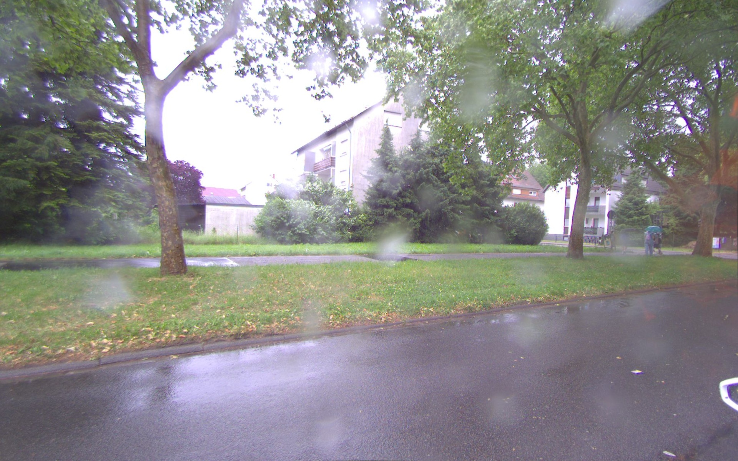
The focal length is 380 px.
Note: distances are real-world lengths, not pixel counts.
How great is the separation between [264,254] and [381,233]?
17.1m

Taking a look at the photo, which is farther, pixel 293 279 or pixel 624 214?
pixel 624 214

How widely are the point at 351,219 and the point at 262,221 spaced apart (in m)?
7.15

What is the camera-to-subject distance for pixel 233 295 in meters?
6.41

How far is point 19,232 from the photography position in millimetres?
17773

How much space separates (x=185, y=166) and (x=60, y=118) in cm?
3408

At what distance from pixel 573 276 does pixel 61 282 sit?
12292mm

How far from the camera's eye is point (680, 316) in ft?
22.6

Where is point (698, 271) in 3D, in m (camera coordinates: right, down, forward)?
(11.76, 1.32, 13.63)

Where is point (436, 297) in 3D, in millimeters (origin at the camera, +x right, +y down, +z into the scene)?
(1237, 1175, 7255)

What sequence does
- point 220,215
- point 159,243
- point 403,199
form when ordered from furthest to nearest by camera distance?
point 403,199
point 220,215
point 159,243

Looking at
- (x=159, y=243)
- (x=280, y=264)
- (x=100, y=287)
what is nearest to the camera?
(x=100, y=287)

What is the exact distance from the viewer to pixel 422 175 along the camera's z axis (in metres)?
30.3

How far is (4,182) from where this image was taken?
15129 millimetres

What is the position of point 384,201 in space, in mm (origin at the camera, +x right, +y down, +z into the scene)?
(996, -2422, 29513)

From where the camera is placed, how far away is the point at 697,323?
20.8ft

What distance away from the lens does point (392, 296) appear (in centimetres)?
713

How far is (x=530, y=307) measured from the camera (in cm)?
805

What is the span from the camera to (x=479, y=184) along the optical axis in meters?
33.5

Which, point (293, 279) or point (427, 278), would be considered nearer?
point (293, 279)

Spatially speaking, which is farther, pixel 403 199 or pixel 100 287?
pixel 403 199

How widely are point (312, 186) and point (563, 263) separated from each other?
18.1 metres

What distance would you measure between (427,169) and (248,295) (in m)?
25.5
